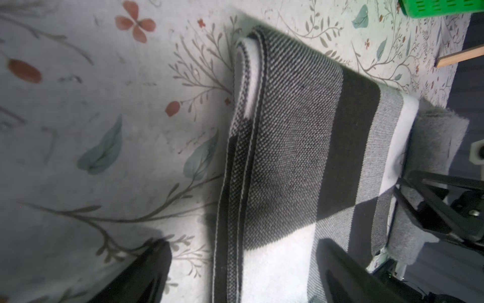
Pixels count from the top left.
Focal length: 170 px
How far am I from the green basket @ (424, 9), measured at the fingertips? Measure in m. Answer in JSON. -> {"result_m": 0.314}
